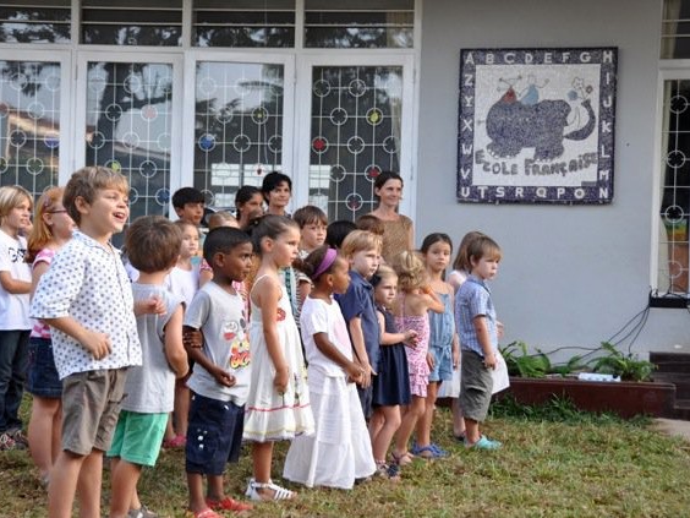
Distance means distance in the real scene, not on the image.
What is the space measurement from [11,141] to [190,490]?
16.7ft

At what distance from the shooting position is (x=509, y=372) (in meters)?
7.90

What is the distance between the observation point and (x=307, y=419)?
493cm

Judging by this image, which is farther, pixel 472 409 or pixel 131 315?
pixel 472 409

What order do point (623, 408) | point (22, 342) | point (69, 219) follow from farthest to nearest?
point (623, 408) → point (22, 342) → point (69, 219)

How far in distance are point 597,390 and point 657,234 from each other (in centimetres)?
166

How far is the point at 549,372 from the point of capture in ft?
26.2

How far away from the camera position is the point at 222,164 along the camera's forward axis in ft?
28.3

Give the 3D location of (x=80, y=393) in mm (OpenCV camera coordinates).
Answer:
(-988, 502, 3796)

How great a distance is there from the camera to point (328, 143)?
852cm

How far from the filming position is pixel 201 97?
8556 millimetres

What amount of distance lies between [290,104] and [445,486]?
13.5ft

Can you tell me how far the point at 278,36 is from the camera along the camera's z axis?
8563 mm

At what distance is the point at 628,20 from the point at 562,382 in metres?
2.89

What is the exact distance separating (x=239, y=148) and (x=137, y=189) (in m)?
0.94

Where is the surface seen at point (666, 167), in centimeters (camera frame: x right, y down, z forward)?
(267, -76, 847)

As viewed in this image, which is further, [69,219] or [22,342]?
[22,342]

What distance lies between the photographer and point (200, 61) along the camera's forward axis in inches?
335

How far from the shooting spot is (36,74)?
867cm

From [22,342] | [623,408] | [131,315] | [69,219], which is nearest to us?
[131,315]

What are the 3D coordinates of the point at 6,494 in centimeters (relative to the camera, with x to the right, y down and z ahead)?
(-164, 114, 493)

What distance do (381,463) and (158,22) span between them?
4695 millimetres

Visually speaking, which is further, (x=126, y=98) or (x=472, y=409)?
(x=126, y=98)
